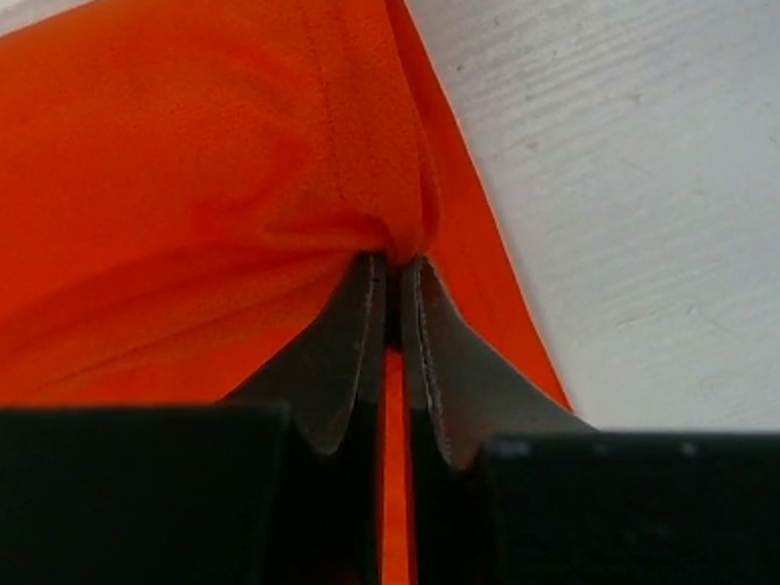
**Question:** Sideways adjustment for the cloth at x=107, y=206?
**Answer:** Left: 0.069m

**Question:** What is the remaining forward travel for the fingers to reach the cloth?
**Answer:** Approximately 0.034m

